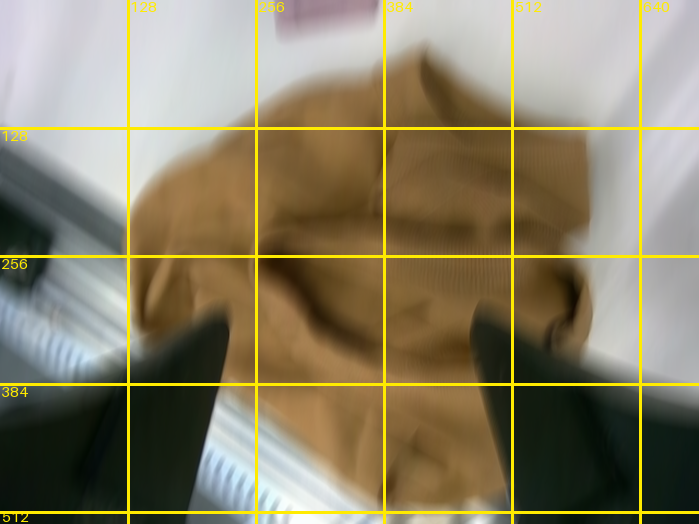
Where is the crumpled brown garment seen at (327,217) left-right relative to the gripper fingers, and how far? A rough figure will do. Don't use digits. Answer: Left: fourteen millimetres.
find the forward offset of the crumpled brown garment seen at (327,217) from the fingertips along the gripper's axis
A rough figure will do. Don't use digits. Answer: One hundred four millimetres.
